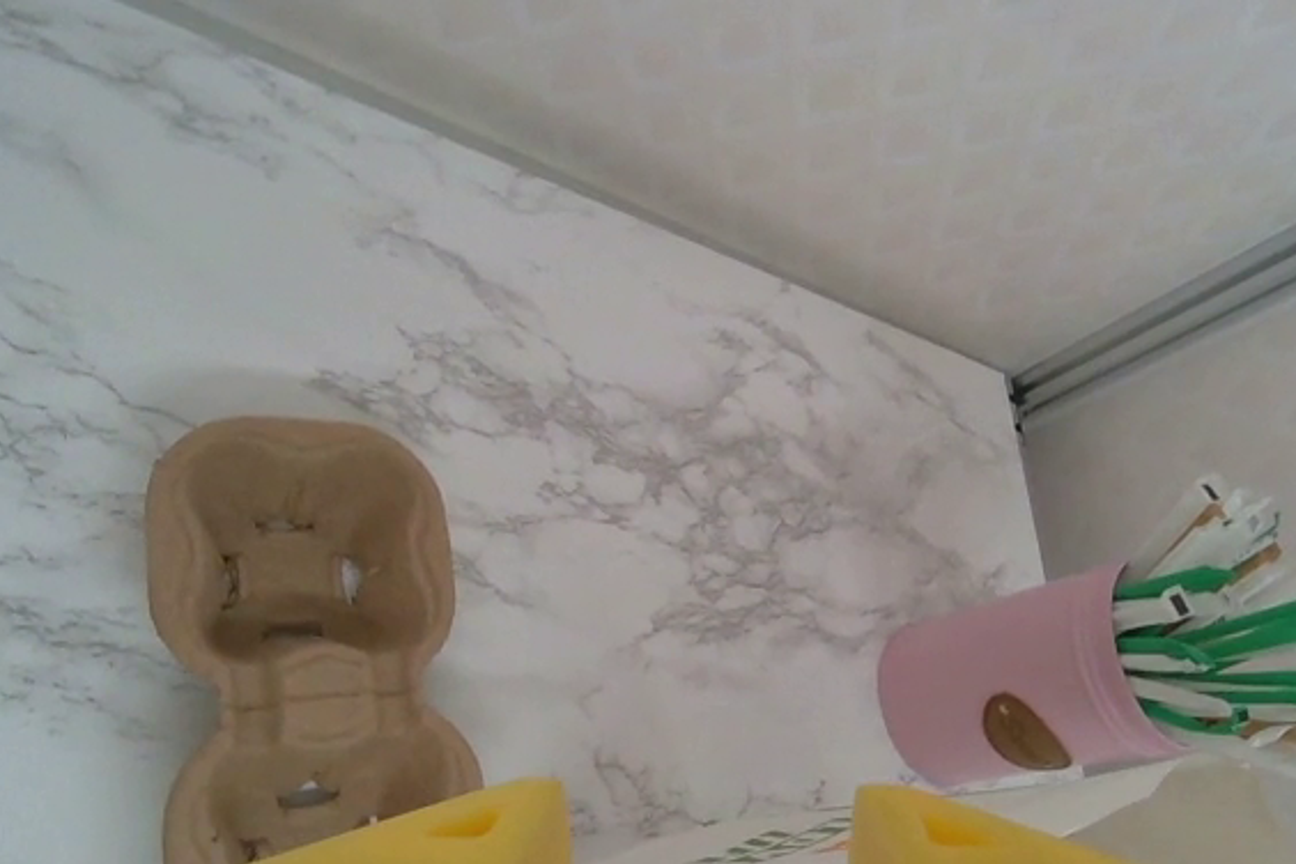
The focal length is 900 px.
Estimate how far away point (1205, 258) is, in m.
0.674
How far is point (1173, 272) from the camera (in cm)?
68.8
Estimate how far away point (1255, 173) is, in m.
0.590
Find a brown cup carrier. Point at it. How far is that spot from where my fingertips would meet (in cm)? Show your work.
Where the fingertips would meet: pixel (713, 828), depth: about 9.5 cm
Brown cup carrier: pixel (297, 534), depth: about 36.7 cm
Ahead = object depth - fingertip depth = 36.7 - 9.5 = 27.2 cm
Right of the fingertips: about -16.8 cm
Down from the fingertips: about -3.5 cm
Distance = sqrt(ahead^2 + right^2 + down^2) = sqrt(27.2^2 + (-16.8)^2 + (-3.5)^2) = 32.2 cm
